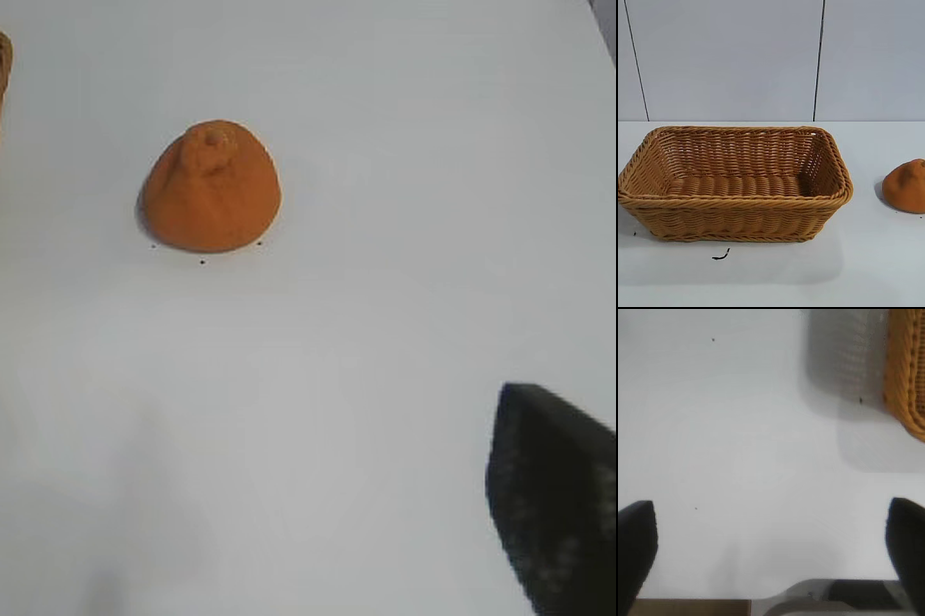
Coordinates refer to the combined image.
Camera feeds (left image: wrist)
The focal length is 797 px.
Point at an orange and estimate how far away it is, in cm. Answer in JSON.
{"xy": [212, 189], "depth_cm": 43.9}
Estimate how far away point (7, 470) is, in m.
0.374
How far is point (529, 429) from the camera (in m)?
0.110
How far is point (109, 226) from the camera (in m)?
0.488
